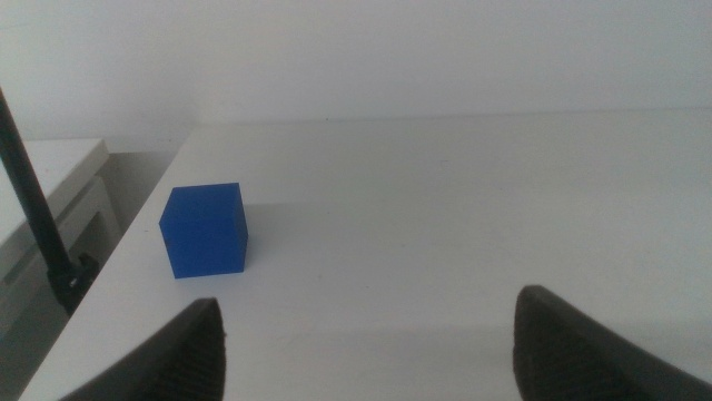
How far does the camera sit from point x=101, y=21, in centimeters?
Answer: ~57.3 cm.
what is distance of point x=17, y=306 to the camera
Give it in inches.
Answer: ~17.6 in.
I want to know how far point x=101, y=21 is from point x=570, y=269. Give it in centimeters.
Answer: ~55.2 cm.
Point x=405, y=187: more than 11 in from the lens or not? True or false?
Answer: True.
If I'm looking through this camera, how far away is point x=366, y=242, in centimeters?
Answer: ~41.4 cm.
